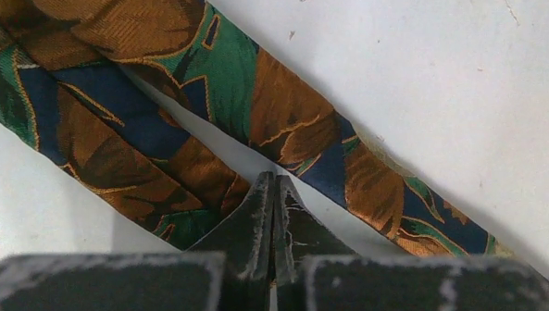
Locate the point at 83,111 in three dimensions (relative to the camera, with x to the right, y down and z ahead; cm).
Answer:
(-5.6, -1.3, 11.7)

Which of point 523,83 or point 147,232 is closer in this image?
point 147,232

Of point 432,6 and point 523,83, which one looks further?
point 523,83

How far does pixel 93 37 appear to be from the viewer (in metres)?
0.107

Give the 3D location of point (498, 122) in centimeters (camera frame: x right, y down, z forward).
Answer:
(10.7, -1.6, 18.6)

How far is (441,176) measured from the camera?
18.6 cm

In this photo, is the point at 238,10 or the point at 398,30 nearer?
the point at 238,10

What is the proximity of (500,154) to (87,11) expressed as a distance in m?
0.190

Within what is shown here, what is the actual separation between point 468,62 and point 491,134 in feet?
0.137

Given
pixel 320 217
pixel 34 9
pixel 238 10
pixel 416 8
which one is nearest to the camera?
pixel 34 9

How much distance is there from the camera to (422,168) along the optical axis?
0.591 feet

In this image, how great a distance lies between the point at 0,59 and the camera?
0.104 m

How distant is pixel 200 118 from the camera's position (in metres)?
0.127

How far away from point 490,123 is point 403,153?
1.94 inches

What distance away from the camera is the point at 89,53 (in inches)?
4.46

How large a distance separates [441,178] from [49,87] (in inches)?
6.42

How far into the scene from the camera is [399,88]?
0.159 metres

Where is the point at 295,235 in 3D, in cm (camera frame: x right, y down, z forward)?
(0.5, 1.7, 8.6)

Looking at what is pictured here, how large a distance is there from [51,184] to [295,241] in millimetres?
87

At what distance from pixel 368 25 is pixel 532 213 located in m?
0.158

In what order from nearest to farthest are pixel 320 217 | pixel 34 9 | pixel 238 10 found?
pixel 34 9
pixel 238 10
pixel 320 217

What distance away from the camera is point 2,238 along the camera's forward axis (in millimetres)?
127

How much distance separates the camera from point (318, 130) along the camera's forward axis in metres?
0.143
